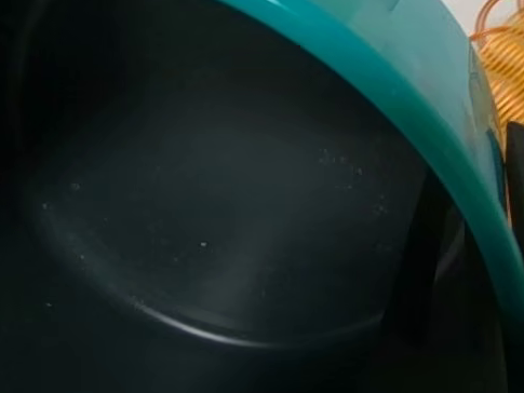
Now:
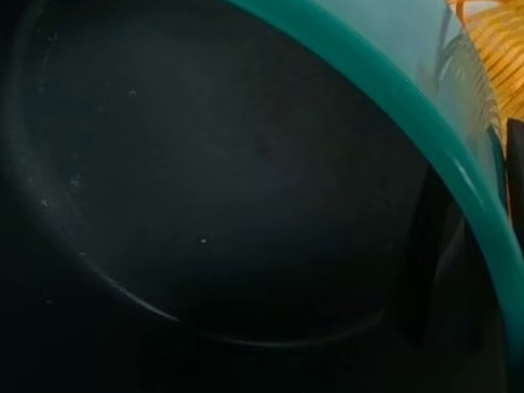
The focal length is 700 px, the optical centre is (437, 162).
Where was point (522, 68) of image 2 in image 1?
out of view
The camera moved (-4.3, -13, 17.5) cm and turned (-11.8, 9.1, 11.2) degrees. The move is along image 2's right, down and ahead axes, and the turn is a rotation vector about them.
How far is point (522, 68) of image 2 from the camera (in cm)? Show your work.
Match in image 1: out of view, so can't triangulate
Estimated depth ≈ 20.4 cm
